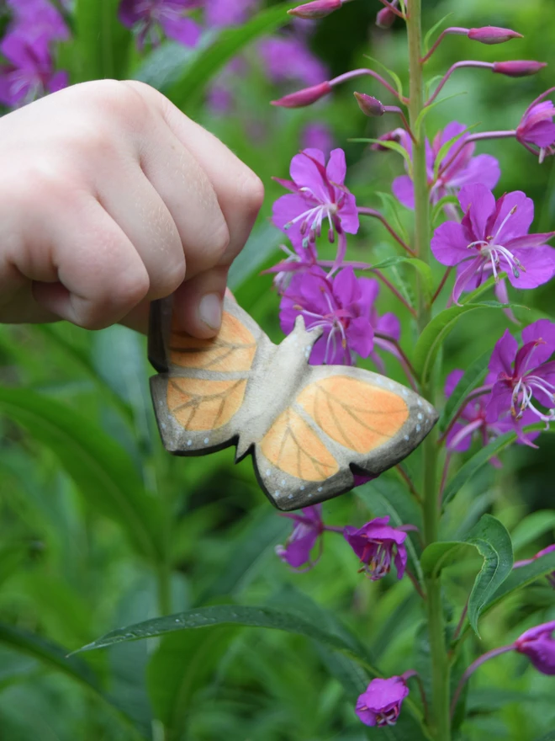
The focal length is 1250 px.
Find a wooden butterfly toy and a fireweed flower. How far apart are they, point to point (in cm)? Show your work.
Wooden butterfly toy: at (280, 407), depth ≈ 39.8 cm
Fireweed flower: at (447, 167), depth ≈ 44.6 cm
Gap across the image ≈ 10.3 cm
Depth gap = 44.6 − 39.8 = 4.8 cm
Distance = √(gap across the image² + depth gap²) = √(10.3² + 4.8²) = 11.4 cm
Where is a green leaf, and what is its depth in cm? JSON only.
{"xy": [224, 617], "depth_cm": 42.8}
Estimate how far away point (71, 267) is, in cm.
37.0
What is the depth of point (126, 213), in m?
0.38
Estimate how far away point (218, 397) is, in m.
0.41
